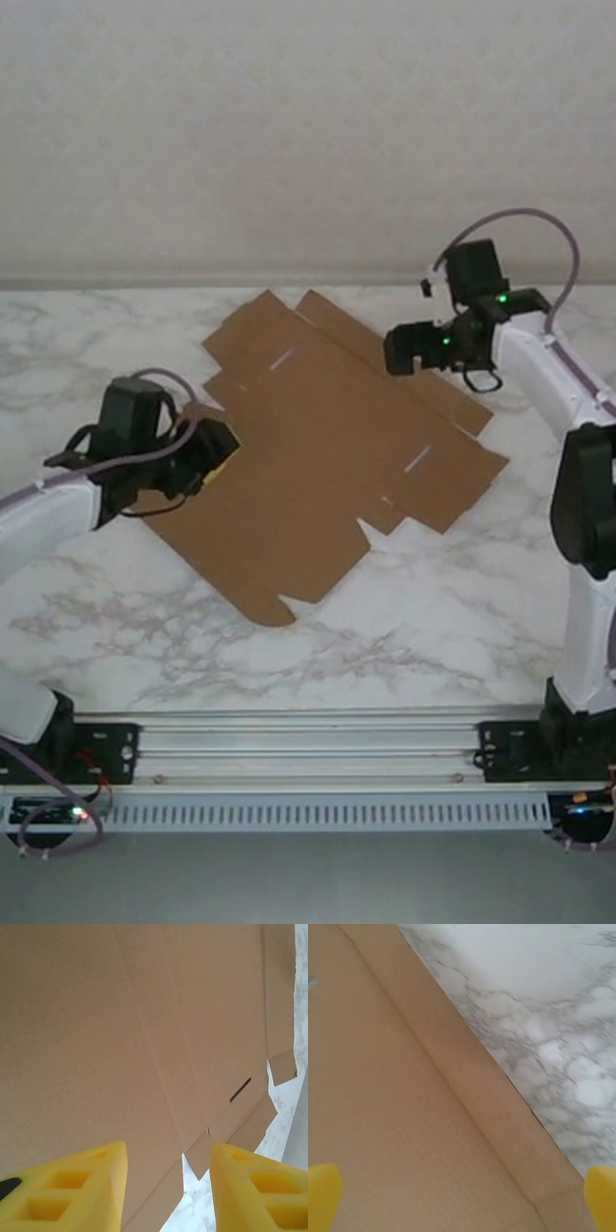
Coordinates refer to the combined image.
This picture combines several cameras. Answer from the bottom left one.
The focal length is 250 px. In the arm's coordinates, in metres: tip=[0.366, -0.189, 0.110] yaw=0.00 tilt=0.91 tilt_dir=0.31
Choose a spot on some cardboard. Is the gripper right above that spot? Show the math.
Cardboard: pixel (92, 1021)
Going straight down, the gripper lands at: (49, 1096)
Error right in the picture ≈ 0.034 m
Error up in the picture ≈ 0.044 m
Picture right, in the arm's axes = (cos(yaw), sin(yaw)) = (cos(0.00), sin(0.00)) = (1.000, 0.000)
Picture up, in the arm's axes = (-sin(yaw), cos(yaw)) = (0.000, 1.000)
Move = error right * picture right + error up * picture up = 0.034 * (1.000, 0.000) + 0.044 * (0.000, 1.000) = (0.034, 0.044) m
New position = tip + move = (0.366, -0.189) + (0.034, 0.044) = (0.400, -0.145) m
Length of the move = sqrt(0.034^2 + 0.044^2) = 0.056 m
Lined up (within 0.02 m)? 0.056 >= 0.02, so no
